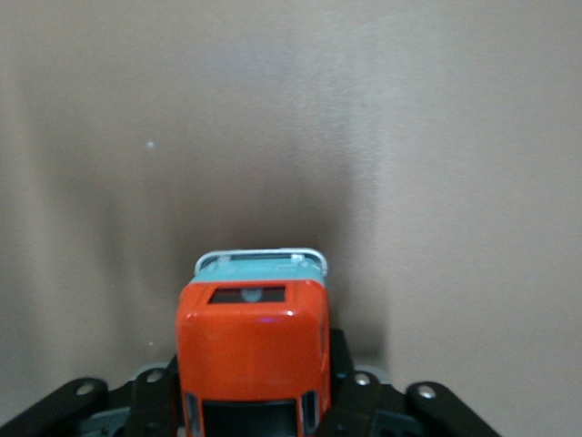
The range from the camera to the bus at (252, 350) is 10.1 cm.
The spot at pixel (237, 111) and the bus at (252, 350) sit about 8.8 cm from each other.
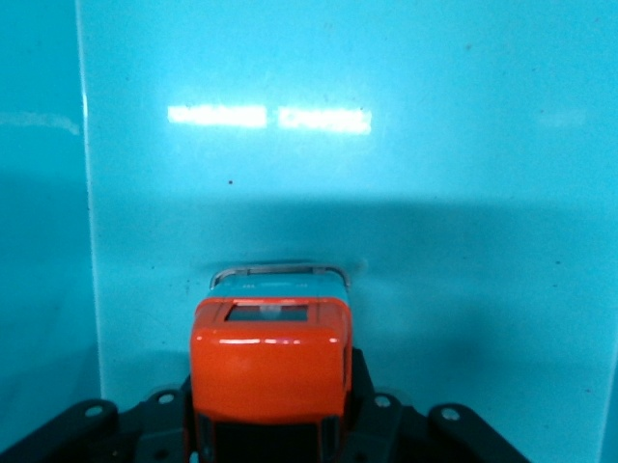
The range from the camera to the bus at (269, 363) is 10.3 cm.
The bus at (269, 363) and the box at (387, 175) sit about 8.4 cm from each other.
